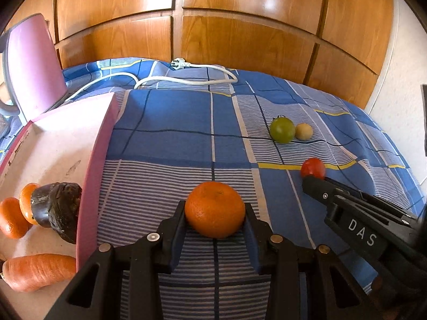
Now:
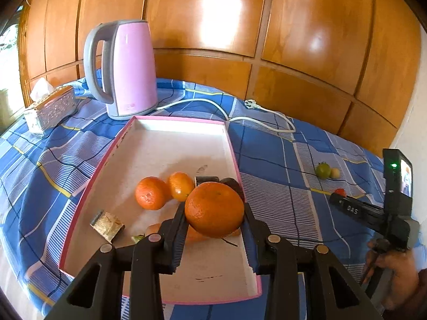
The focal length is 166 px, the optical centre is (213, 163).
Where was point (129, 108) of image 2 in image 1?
[35, 111]
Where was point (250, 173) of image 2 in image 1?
[141, 158]
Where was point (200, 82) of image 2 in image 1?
[116, 56]
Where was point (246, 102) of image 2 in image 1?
[173, 63]
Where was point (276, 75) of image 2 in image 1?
[205, 22]
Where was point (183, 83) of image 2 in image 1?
[97, 63]
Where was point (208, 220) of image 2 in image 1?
moved
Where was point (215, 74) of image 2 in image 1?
[131, 41]
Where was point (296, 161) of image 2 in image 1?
[235, 122]
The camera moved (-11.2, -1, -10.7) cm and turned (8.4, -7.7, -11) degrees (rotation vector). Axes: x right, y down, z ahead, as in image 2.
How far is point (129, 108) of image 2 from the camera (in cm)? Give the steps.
Same point in image 1: (35, 111)
Lens distortion: too large to triangulate
Depth ≈ 33.4 cm
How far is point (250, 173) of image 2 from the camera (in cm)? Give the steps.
Same point in image 1: (141, 158)
Lens distortion: too large to triangulate
Depth ≈ 26.9 cm
